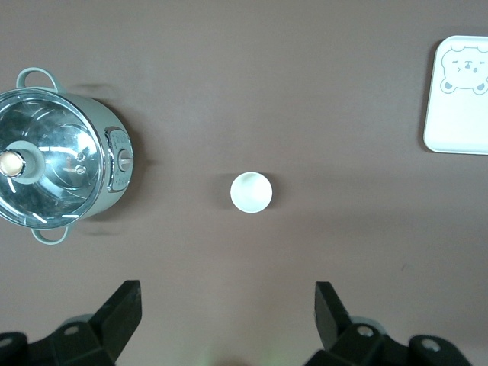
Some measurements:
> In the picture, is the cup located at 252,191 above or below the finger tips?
The cup located at 252,191 appears above the finger tips in the picture.
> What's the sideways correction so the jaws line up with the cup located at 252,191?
Around 0.020 metres to the right.
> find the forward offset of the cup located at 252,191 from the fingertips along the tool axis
0.385 metres forward.
